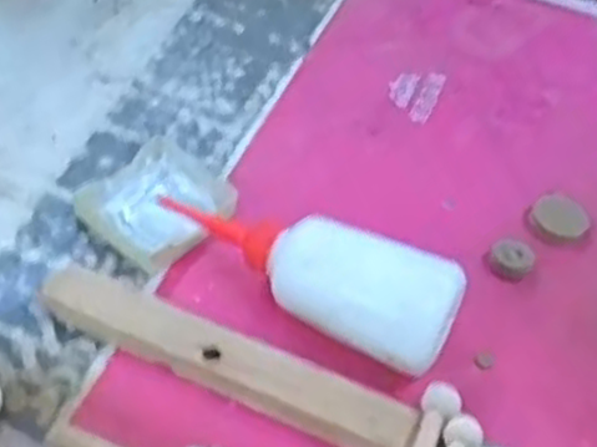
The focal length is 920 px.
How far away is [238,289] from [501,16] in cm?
35.8

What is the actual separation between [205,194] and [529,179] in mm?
219

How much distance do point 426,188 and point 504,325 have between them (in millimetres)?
111

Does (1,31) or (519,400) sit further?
(1,31)

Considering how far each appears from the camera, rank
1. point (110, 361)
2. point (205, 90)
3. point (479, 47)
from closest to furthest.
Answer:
point (110, 361)
point (205, 90)
point (479, 47)

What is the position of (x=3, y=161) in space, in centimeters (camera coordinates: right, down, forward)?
(-18.6, -3.9, 56.7)

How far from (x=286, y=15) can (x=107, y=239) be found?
0.267 metres

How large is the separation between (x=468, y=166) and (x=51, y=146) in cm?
27.6

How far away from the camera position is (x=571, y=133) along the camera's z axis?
647 millimetres

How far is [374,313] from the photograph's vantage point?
0.487 meters

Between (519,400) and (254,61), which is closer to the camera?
(519,400)

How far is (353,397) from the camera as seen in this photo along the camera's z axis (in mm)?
472

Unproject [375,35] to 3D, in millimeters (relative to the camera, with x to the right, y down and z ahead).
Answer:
(59, -145, 709)

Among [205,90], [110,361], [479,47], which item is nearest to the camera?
[110,361]

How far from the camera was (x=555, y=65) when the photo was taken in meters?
0.703

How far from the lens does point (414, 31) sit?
72.0 centimetres

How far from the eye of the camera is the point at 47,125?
59.7 cm

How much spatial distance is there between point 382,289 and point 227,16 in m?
0.308

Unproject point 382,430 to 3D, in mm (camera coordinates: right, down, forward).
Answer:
(42, 104, 462)

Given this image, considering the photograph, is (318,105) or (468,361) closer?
(468,361)

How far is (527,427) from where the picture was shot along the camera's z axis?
0.497 m

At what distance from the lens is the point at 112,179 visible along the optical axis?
560mm

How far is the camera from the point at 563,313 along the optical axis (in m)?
0.549
